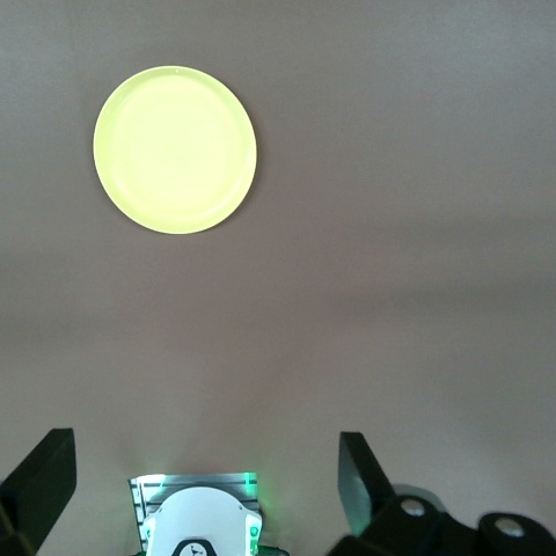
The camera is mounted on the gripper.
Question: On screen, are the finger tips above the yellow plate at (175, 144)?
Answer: No.

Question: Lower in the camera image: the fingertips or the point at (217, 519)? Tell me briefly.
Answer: The point at (217, 519) is lower in the camera image.

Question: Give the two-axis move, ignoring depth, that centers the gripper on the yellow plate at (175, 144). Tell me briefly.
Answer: Slide 0.062 m left and 0.174 m up.

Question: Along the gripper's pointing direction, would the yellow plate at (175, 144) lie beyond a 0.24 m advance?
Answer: Yes.

